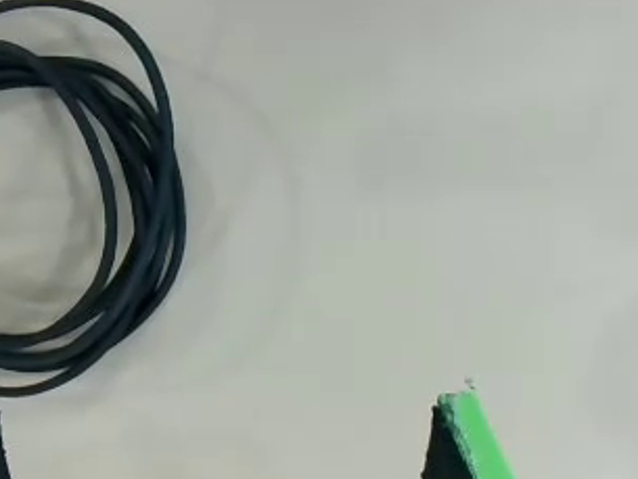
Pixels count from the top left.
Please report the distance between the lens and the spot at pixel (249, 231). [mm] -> 293 millimeters
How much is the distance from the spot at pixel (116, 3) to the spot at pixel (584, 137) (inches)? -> 8 inches
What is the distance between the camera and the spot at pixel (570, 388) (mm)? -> 324 millimeters
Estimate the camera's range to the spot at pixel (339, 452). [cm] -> 31 centimeters
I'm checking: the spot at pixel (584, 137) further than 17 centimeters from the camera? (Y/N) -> Y
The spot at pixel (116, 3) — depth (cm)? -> 27 centimeters
